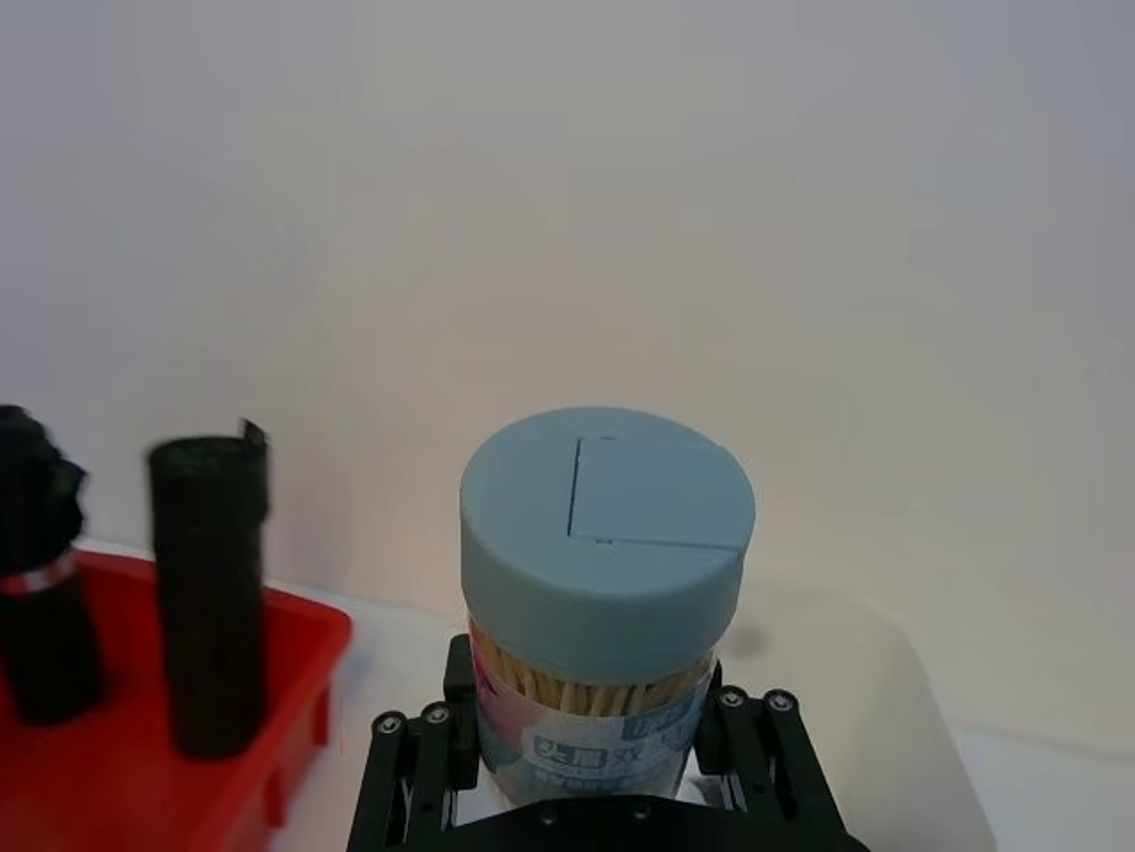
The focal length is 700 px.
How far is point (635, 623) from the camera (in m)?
0.088
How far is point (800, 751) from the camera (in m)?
0.124
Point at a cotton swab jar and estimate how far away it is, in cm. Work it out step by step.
Pixel: (609, 519)
Edges: (469, 607), (735, 607)
Apparent size = 735 - 469 = 266 px
True size ≈ 3.8 cm
Depth = focal length · true size / apparent size = 700 · 3.8 / 266 = 10.0 cm
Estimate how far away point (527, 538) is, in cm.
9.3
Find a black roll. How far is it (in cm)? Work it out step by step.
Pixel: (206, 480)
Edges: (158, 594), (260, 588)
Apparent size = √((260 - 158)² + (594 - 588)²) = 102 px
True size ≈ 4.2 cm
Depth = focal length · true size / apparent size = 700 · 4.2 / 102 = 28.8 cm
